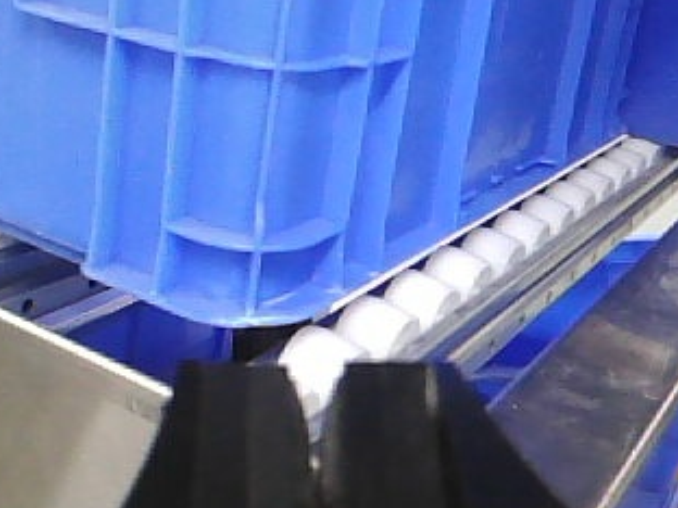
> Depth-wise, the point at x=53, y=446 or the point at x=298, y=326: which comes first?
the point at x=53, y=446
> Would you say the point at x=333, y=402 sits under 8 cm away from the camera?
no
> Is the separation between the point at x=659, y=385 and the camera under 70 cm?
yes
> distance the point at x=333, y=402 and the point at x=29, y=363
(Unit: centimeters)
19.6 cm
